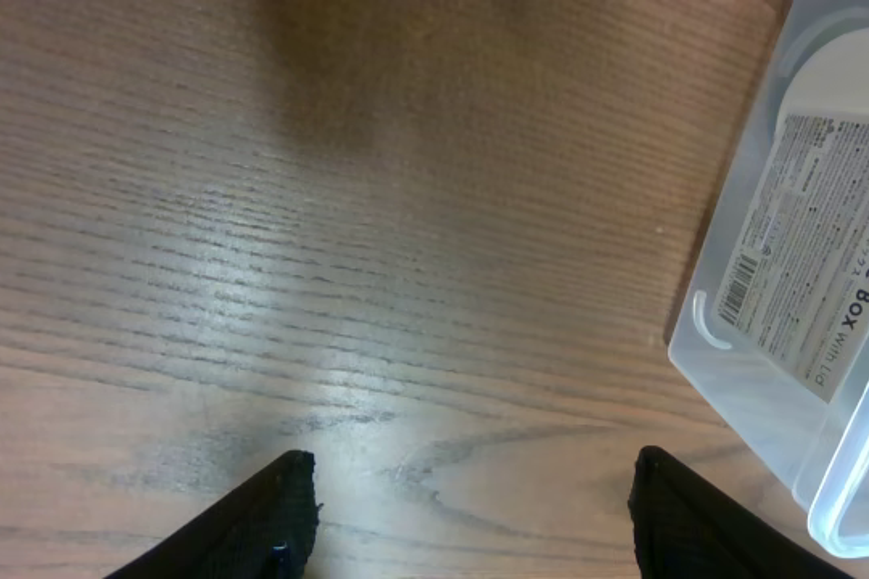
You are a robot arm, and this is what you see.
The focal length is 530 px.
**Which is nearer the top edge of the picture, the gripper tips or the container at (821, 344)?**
The container at (821, 344) is closer to the top edge than the gripper tips.

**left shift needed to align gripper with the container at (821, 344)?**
No.

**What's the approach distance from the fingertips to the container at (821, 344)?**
5.1 centimetres along the approach axis.

